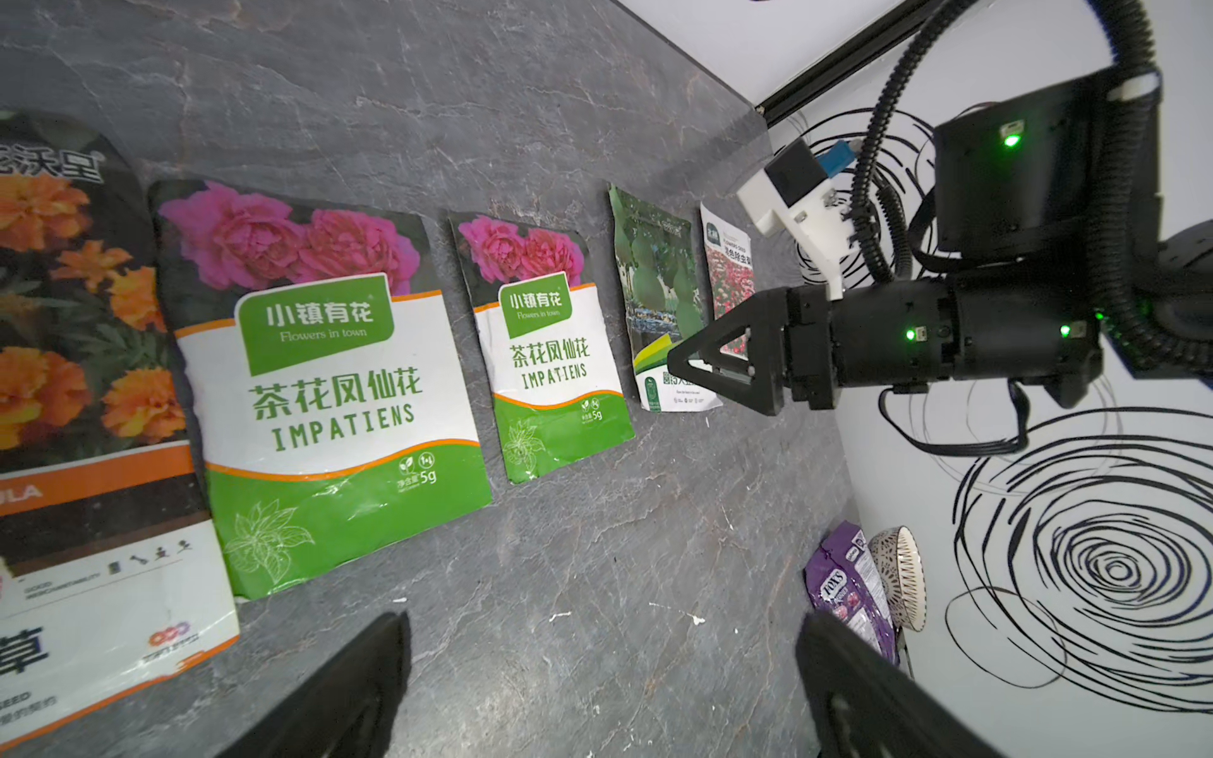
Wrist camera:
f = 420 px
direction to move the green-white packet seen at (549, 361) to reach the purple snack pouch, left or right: right
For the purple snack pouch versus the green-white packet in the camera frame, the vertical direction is down.
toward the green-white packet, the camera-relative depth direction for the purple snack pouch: closer
